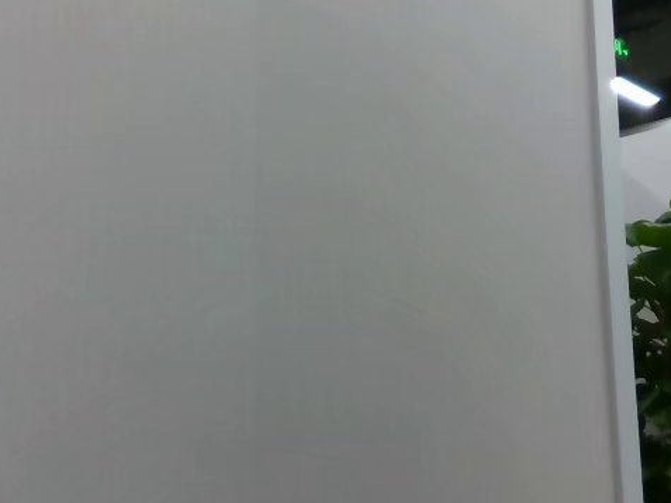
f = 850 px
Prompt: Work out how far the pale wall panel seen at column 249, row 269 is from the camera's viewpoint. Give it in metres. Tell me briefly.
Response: About 0.688 m from the camera.

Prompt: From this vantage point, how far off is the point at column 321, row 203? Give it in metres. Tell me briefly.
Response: It's 0.748 m away.

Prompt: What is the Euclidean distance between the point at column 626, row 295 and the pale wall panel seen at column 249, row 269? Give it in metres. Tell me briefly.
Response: 0.629 m or so.

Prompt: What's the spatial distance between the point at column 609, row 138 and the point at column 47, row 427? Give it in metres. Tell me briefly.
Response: About 0.819 m, straight-line.

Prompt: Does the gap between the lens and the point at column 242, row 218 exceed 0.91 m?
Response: No.

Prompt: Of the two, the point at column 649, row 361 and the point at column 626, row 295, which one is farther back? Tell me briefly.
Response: It would be the point at column 649, row 361.

